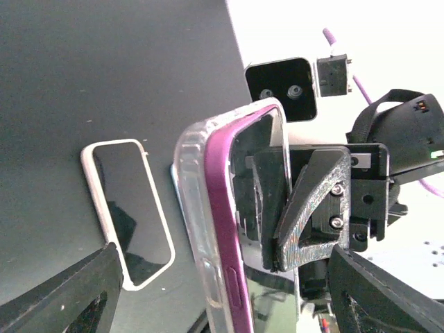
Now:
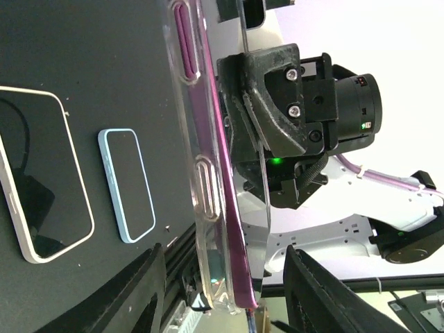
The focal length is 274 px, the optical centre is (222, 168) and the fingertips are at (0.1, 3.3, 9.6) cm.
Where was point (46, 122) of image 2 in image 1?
[128, 164]
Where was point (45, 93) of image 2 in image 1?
[128, 140]
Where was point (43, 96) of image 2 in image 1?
[126, 143]
